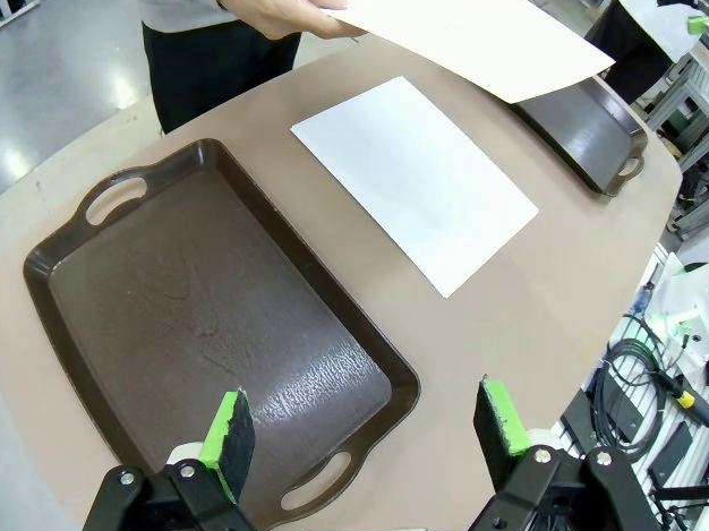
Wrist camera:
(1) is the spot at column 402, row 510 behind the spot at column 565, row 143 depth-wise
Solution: No.
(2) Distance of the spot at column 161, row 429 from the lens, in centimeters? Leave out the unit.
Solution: 35.2
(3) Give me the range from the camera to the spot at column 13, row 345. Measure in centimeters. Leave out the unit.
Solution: 34.6
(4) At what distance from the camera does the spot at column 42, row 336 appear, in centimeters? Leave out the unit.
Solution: 35.9
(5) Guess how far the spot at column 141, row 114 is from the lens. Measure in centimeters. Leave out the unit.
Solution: 156.3
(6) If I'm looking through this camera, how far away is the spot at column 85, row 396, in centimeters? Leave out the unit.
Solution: 33.0
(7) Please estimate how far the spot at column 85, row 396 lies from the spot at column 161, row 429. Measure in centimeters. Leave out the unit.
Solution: 8.5
